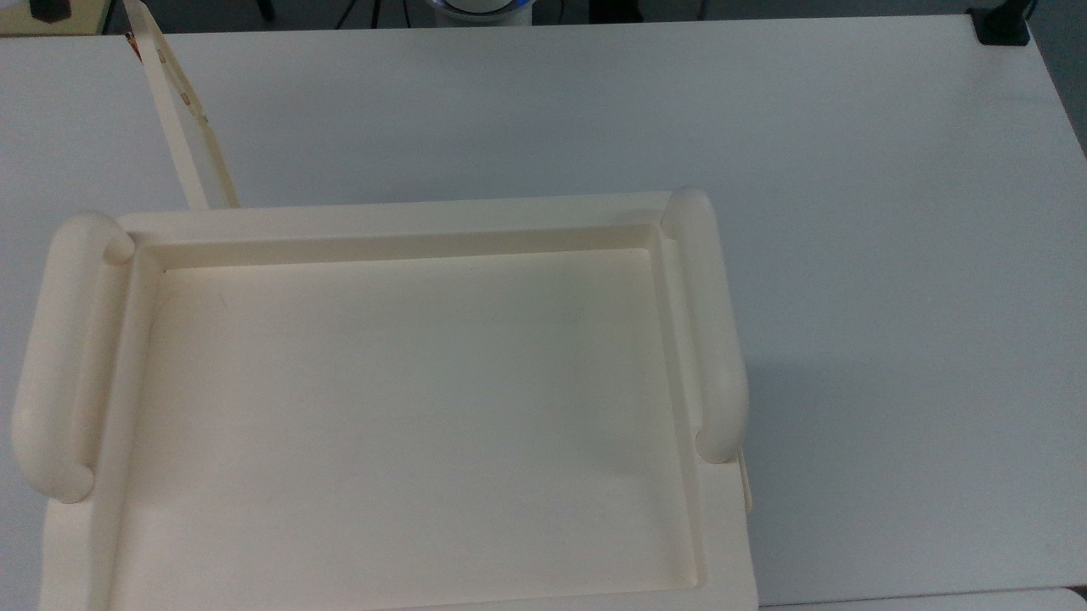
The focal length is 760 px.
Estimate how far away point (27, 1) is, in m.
0.50
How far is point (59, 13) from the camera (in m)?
0.51
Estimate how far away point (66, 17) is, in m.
0.52
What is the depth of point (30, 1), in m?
0.50
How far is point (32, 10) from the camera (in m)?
0.50
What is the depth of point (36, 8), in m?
0.50
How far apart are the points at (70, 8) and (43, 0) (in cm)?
1.6
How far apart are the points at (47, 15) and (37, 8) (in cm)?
0.8
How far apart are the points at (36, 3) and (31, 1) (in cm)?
0.3
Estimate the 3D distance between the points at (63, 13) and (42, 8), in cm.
1.2
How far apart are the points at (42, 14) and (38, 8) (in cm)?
0.4
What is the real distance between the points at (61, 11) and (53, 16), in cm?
0.8
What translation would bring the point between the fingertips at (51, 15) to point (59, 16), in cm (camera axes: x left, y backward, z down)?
-0.6, 0.1, 0.1
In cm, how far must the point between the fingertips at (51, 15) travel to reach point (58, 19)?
0.7
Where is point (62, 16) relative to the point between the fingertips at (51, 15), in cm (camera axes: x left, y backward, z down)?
-0.7, -0.1, 0.0
